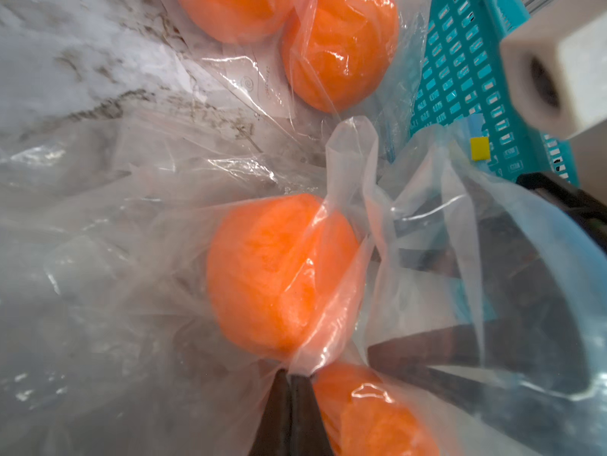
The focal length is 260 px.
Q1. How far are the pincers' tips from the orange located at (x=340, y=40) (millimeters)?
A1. 163 mm

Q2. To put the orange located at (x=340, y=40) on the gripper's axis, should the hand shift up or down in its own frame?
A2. up

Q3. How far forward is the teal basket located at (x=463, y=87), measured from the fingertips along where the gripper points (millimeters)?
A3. 177 mm

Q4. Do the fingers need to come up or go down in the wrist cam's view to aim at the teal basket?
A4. up

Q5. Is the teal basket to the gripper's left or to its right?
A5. right

